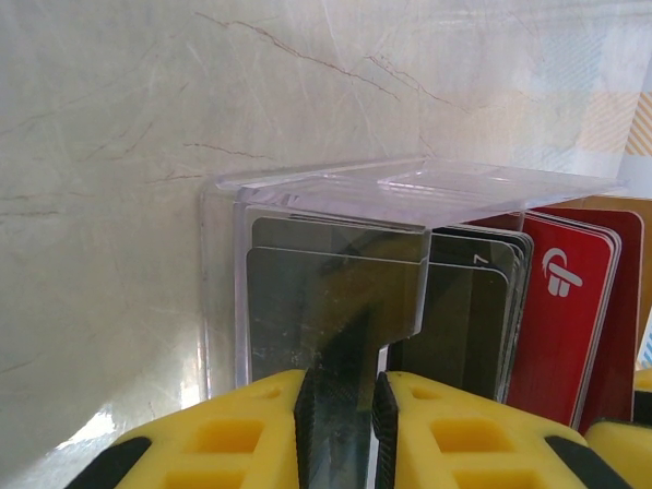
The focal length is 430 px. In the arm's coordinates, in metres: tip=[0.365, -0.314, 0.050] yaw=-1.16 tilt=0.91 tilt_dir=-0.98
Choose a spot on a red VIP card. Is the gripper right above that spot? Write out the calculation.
Red VIP card: at (608, 393)
Going straight down, the gripper lands at: (345, 392)
Offset right in the image ≈ 0.047 m
Offset up in the image ≈ -0.009 m
Image right, in the arm's axes = (cos(yaw), sin(yaw)) = (cos(-1.16), sin(-1.16)) = (0.399, -0.917)
Image up, in the arm's axes = (-sin(yaw), cos(yaw)) = (0.917, 0.399)
Move = offset right * image right + offset up * image up = 0.047 * (0.399, -0.917) + (-0.009) * (0.917, 0.399) = (0.011, -0.047) m
New position = tip + move = (0.365, -0.314) + (0.011, -0.047) = (0.376, -0.361) m
Length of the move = sqrt(0.011^2 + (-0.047)^2) = 0.048 m
Lined up (within 0.02 m)? 0.048 >= 0.02, so no
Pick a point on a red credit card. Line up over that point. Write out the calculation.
Red credit card: at (572, 257)
Going straight down, the gripper lands at: (345, 392)
Offset right in the image ≈ 0.044 m
Offset up in the image ≈ 0.026 m
Image right, in the arm's axes = (cos(yaw), sin(yaw)) = (cos(-1.16), sin(-1.16)) = (0.399, -0.917)
Image up, in the arm's axes = (-sin(yaw), cos(yaw)) = (0.917, 0.399)
Move = offset right * image right + offset up * image up = 0.044 * (0.399, -0.917) + 0.026 * (0.917, 0.399) = (0.041, -0.030) m
New position = tip + move = (0.365, -0.314) + (0.041, -0.030) = (0.406, -0.344) m
Length of the move = sqrt(0.041^2 + (-0.030)^2) = 0.051 m
Lined up before the move (within 0.02 m)? 0.051 >= 0.02, so no
